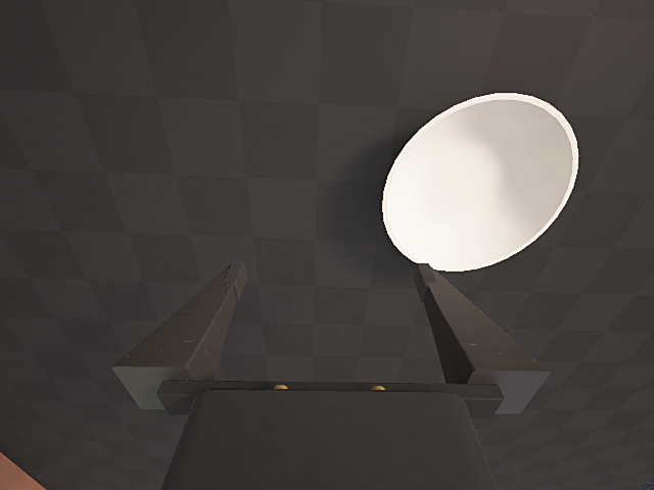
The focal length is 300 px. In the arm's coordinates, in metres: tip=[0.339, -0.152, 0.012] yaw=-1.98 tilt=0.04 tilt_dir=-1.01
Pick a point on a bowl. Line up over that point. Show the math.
Bowl: at (480, 182)
Going straight down, the gripper lands at: (328, 217)
Offset right in the image ≈ 0.108 m
Offset up in the image ≈ 0.030 m
Image right, in the arm's axes = (cos(yaw), sin(yaw)) = (cos(-1.98), sin(-1.98)) = (-0.398, -0.917)
Image up, in the arm's axes = (-sin(yaw), cos(yaw)) = (0.917, -0.398)
Move = offset right × image right + offset up × image up = 0.108 × (-0.398, -0.917) + 0.030 × (0.917, -0.398) = (-0.015, -0.111) m
Goal = tip + move = (0.339, -0.152) + (-0.015, -0.111) = (0.324, -0.263) m
Distance to move = √((-0.015)² + (-0.111)²) = 0.112 m
Already lined up (within 0.02 m)? 0.112 ≥ 0.02, so no
